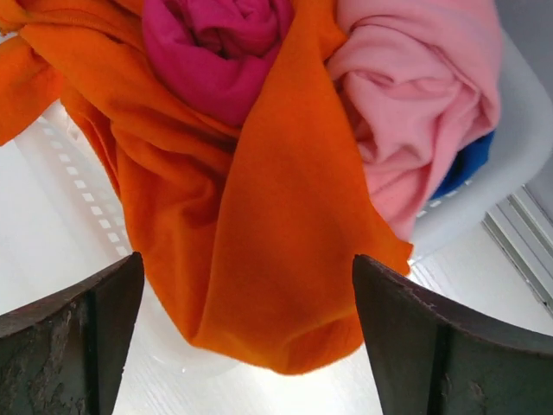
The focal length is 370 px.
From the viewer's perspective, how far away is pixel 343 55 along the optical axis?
17.6 centimetres

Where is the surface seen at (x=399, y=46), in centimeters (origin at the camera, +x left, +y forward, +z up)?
(-5.4, 16.7, 7.1)

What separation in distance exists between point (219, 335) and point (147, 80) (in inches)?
4.76

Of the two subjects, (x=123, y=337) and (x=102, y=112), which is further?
(x=102, y=112)

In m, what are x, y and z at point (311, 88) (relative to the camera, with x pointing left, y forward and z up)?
(-0.015, 0.161, 0.051)

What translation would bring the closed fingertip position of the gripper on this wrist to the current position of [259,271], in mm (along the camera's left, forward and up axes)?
(-4, 16, -6)

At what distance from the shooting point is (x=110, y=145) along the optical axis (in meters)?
0.19

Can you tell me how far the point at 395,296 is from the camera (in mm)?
106

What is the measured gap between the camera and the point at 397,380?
10.4cm

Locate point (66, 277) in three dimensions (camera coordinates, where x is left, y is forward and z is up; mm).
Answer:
(192, 328, -64)

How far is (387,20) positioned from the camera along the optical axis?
17.0 cm

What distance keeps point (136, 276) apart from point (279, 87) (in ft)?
0.32

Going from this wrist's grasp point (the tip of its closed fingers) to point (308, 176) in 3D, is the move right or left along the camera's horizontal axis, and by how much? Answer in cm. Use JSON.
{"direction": "right", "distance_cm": 2.5}

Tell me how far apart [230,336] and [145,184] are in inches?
3.27

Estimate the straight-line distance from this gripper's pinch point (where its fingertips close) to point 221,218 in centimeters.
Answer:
2.4

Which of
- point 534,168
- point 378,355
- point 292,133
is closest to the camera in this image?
point 378,355

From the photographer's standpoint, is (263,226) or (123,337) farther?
(263,226)

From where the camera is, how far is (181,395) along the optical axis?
319mm

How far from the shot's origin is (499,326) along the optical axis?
0.272 feet

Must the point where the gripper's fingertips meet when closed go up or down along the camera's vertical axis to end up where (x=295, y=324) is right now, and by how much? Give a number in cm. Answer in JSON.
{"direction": "down", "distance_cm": 3.1}

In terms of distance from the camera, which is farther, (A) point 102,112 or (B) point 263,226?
(A) point 102,112

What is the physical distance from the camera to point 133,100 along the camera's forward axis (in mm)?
169

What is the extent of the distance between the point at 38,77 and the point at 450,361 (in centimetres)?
23.8

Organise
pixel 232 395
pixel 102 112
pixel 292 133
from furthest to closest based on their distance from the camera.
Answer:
1. pixel 232 395
2. pixel 102 112
3. pixel 292 133

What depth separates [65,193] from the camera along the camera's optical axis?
0.23m

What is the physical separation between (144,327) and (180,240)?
0.08m
